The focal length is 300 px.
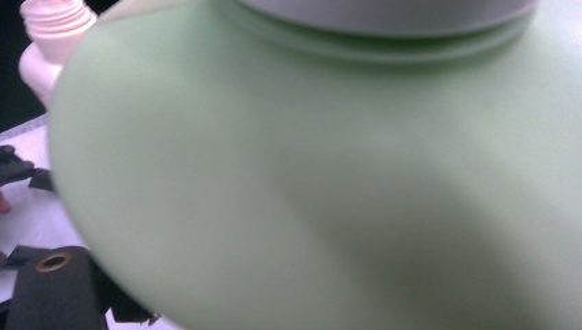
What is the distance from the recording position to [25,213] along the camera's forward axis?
1.015 feet

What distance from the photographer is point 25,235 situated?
295mm

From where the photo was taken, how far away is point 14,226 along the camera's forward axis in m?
0.300

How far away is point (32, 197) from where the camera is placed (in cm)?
32.2

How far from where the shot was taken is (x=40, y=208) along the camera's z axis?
1.030 feet

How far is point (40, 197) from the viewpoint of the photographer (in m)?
0.323

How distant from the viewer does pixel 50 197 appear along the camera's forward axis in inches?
12.73

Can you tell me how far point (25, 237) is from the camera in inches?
11.57

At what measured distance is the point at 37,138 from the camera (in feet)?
1.229
